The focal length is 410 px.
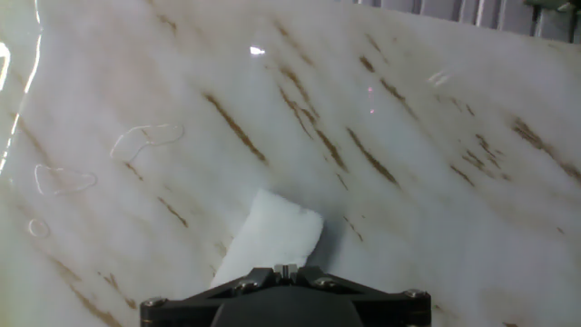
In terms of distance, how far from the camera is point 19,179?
37.6 centimetres

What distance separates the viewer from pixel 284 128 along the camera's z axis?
0.390m

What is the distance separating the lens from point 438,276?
38.2cm

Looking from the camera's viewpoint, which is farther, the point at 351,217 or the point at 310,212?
the point at 351,217

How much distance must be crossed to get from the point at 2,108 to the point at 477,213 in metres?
0.455

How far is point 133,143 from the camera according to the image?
0.383 m

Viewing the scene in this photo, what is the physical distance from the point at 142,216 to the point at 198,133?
0.091 m

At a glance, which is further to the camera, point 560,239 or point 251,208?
point 560,239

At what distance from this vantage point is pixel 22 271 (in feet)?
1.204

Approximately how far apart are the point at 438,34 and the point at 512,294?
257 millimetres

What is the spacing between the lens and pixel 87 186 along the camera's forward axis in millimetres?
377

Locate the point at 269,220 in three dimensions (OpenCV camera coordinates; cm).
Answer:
(-2.1, 5.3, 35.8)

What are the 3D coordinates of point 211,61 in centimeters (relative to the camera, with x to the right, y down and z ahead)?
(-7.8, -9.5, 39.4)

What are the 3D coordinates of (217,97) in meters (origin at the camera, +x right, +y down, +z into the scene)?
(-0.072, -0.059, 0.391)

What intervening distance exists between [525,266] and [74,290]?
413 millimetres

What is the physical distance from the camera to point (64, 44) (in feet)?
1.279

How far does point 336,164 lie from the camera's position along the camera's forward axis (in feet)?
1.276

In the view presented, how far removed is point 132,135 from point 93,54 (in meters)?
0.086

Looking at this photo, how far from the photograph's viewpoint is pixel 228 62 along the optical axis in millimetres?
395

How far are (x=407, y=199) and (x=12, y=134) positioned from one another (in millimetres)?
372
